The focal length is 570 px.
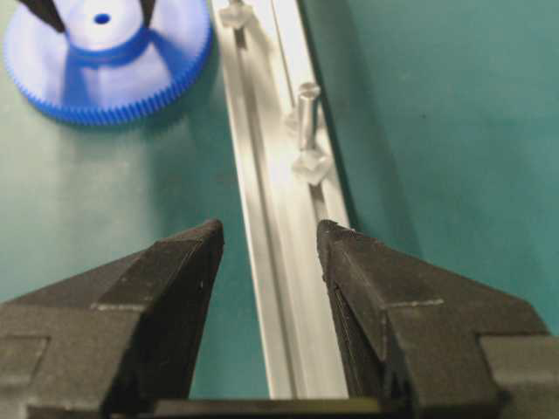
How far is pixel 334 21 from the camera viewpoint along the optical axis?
1.425 ft

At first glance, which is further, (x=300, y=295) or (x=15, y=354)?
(x=300, y=295)

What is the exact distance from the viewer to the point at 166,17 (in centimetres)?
41.8

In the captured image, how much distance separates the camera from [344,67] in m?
0.414

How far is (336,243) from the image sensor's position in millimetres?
137

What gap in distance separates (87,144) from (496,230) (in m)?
0.276

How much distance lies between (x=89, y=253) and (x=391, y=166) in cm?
20.3

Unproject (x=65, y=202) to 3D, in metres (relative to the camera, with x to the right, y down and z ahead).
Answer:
(-0.137, -0.010, 0.371)

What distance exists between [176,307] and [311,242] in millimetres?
234

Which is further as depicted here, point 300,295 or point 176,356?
point 300,295

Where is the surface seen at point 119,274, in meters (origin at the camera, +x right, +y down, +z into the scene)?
(-0.028, 0.010, 0.102)

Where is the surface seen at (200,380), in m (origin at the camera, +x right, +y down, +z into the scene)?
(-0.042, 0.091, 0.317)

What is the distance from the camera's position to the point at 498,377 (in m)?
0.079

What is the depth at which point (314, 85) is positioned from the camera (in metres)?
0.307

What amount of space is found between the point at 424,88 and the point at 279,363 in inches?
8.78

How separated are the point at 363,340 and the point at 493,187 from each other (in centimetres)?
27.8

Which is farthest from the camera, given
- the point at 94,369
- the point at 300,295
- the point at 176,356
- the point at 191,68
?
the point at 191,68

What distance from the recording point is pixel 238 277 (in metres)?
0.343

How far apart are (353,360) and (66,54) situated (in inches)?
13.90

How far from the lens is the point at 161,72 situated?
397 mm

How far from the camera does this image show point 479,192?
0.368m

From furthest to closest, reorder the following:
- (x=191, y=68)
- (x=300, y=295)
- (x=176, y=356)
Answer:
(x=191, y=68)
(x=300, y=295)
(x=176, y=356)

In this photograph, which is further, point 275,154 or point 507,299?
point 275,154
